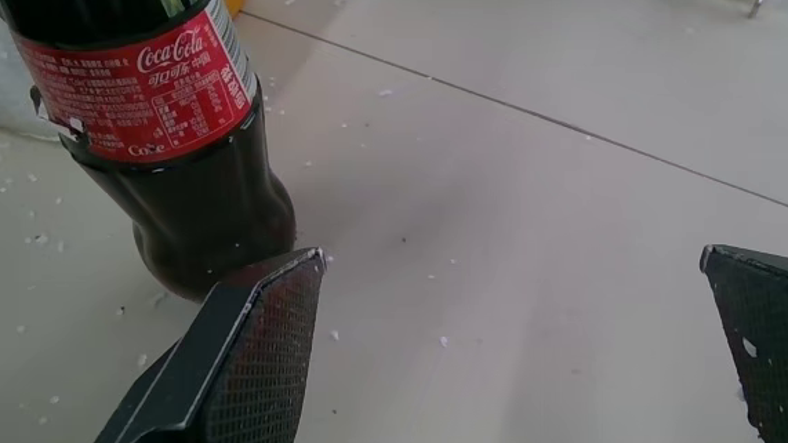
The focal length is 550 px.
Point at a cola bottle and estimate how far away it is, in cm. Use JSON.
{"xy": [112, 6], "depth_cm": 11.8}
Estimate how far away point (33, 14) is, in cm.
11.7
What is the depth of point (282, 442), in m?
0.08
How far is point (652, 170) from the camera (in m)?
0.27
